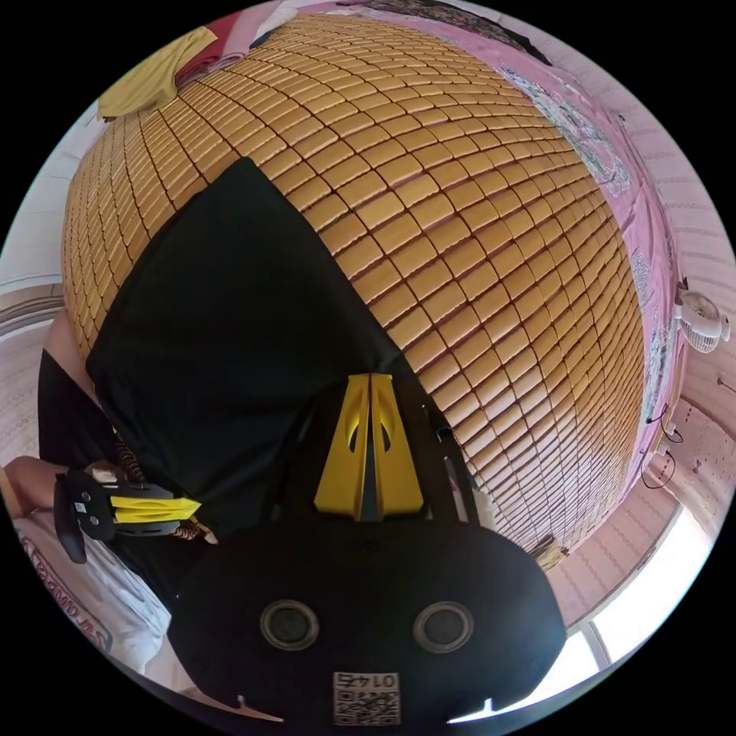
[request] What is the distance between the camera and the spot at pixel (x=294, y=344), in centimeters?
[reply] 16.4
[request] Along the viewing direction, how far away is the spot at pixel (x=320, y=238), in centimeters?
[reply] 15.0
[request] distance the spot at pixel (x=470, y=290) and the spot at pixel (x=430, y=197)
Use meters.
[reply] 0.092
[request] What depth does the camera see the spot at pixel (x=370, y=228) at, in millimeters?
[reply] 152
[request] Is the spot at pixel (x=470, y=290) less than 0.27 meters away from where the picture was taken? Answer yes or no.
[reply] yes
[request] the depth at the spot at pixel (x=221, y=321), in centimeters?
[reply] 15.1
